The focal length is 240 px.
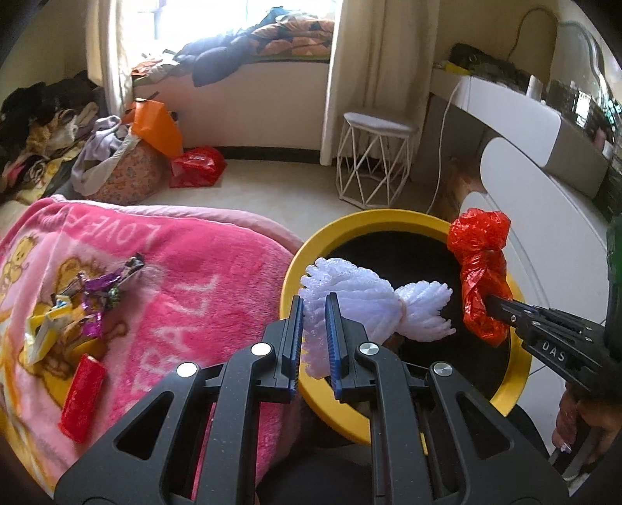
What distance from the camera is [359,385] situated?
6.6 cm

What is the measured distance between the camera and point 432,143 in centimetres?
113.1

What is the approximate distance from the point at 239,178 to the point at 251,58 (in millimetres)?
723

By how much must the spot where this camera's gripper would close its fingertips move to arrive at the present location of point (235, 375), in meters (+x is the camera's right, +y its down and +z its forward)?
(-0.023, 0.005, -0.067)

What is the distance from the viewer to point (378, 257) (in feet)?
0.971

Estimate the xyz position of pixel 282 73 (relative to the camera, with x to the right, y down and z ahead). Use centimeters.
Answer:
(-15.3, -94.0, 104.2)

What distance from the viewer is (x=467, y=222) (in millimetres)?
190

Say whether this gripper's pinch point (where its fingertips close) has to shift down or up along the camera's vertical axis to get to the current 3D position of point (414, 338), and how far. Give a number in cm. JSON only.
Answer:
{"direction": "down", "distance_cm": 3.7}

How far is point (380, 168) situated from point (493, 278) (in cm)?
130.8

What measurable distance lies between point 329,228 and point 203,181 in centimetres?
123.2

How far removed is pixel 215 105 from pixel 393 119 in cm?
102.7

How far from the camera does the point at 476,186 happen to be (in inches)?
30.94

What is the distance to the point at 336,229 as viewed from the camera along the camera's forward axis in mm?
262

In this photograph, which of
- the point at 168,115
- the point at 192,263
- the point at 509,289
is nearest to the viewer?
the point at 509,289

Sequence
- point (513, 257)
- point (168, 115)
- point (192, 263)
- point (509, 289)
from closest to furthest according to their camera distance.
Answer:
point (509, 289)
point (192, 263)
point (513, 257)
point (168, 115)

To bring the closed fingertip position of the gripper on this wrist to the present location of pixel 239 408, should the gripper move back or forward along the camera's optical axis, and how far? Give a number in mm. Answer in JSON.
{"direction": "back", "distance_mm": 79}

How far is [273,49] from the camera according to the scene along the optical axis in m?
0.928

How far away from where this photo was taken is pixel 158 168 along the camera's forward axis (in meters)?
1.184

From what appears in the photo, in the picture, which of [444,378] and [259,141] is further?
[259,141]

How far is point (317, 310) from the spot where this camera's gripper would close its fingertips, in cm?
0.5

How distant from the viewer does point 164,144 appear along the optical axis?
1123mm

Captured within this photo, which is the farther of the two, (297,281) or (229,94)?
(229,94)

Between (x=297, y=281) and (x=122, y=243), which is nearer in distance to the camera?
(x=297, y=281)

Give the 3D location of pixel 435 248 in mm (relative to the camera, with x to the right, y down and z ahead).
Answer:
(163, 1, 283)

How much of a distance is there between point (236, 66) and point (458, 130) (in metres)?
1.262

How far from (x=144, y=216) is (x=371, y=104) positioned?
1164 millimetres

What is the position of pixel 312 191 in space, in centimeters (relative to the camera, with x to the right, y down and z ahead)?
(0.7, -29.4, 123.5)
